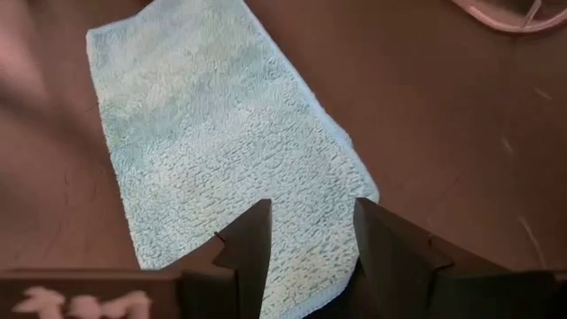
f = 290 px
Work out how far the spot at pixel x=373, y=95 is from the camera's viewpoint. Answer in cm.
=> about 17.5 cm
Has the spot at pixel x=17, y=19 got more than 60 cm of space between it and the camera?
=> no
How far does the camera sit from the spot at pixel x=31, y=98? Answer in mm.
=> about 284 mm
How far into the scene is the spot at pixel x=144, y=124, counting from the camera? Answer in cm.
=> about 22.1 cm
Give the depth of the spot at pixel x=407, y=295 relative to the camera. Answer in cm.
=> about 6.8 cm
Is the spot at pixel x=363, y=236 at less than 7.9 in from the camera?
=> yes
